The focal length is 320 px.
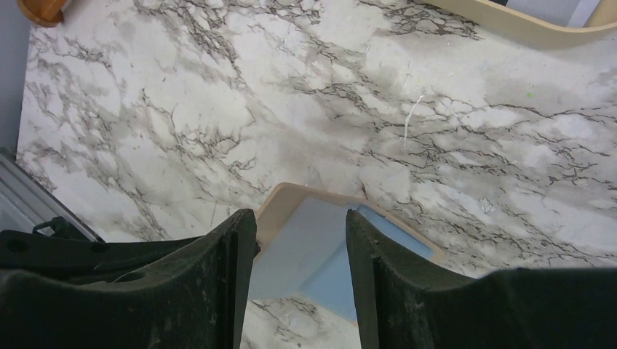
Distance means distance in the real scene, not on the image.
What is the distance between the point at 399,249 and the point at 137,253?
13.9 centimetres

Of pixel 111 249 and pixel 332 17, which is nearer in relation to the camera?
pixel 111 249

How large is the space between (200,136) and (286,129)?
0.10 meters

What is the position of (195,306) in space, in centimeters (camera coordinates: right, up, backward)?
(-2.7, -3.1, -7.4)

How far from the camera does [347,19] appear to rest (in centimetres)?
25.1

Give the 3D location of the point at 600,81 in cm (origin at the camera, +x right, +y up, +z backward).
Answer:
(17.7, 5.8, -19.0)

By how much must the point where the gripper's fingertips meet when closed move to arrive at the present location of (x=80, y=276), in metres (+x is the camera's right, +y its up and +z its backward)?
(-0.105, -0.029, -0.001)

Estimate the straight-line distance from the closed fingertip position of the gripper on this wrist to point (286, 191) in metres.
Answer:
0.02

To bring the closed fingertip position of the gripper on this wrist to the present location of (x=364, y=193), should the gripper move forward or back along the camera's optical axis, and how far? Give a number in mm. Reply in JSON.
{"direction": "forward", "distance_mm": 113}

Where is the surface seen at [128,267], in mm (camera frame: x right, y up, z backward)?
(-93, -47, -160)

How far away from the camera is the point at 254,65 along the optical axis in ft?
0.96

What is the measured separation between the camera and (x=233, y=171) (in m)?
0.32

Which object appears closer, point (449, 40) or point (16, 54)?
point (449, 40)

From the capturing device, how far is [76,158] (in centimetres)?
43.3

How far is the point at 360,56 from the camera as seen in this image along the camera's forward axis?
250 mm

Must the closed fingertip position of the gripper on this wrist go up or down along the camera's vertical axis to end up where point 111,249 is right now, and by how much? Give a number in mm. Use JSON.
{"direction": "down", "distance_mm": 20}

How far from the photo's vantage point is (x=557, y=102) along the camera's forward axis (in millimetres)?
200

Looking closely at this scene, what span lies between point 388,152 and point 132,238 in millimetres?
342

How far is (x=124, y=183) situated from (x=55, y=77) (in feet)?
0.63

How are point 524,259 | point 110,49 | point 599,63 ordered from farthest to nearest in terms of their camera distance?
point 110,49
point 524,259
point 599,63

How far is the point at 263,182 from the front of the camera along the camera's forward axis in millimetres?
303

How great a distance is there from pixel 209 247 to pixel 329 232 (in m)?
0.12

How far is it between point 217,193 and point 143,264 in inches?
6.64

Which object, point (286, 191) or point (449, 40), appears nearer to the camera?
point (286, 191)

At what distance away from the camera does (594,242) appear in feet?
0.66

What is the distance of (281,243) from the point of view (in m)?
0.19

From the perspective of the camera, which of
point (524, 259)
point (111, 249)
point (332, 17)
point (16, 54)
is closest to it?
point (111, 249)
